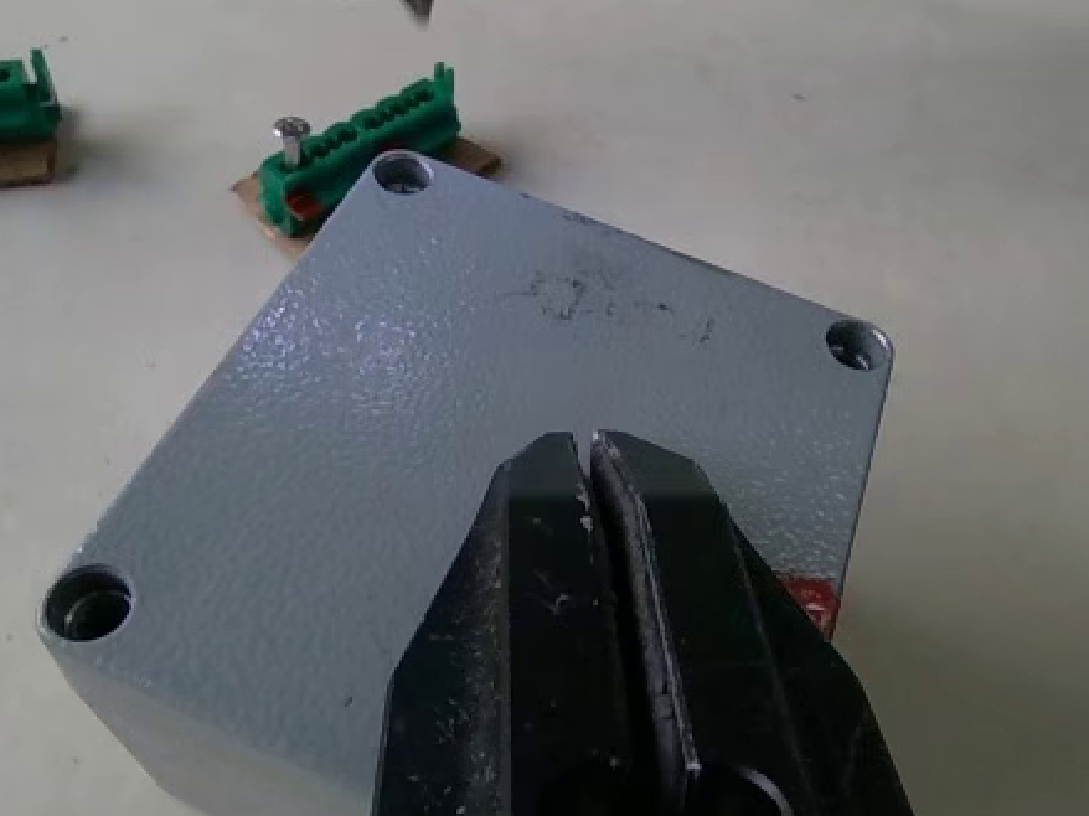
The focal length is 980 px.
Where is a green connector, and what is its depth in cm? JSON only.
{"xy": [420, 117], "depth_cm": 20.1}
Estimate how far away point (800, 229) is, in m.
0.215
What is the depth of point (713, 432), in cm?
11.3
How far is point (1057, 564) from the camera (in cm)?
17.4
